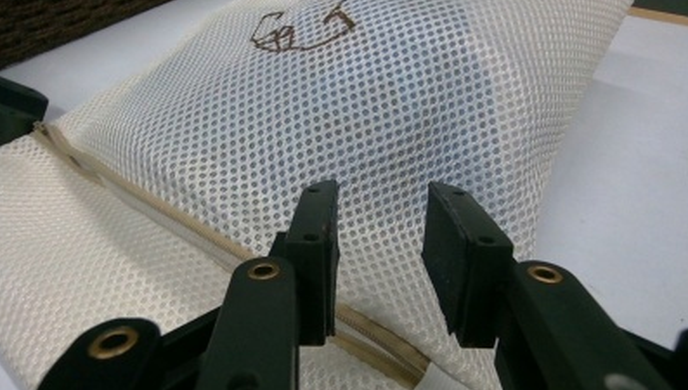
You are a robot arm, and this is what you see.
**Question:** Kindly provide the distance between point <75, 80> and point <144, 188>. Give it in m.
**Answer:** Somewhere around 0.199 m.

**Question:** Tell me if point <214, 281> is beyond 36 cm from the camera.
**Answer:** no

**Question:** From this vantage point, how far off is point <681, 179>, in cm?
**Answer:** Maybe 20.2 cm.

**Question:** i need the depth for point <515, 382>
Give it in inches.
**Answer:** About 2.6 in.

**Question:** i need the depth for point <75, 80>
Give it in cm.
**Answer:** I'd estimate 29.4 cm.

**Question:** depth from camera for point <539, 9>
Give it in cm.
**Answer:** It's roughly 16.8 cm from the lens.

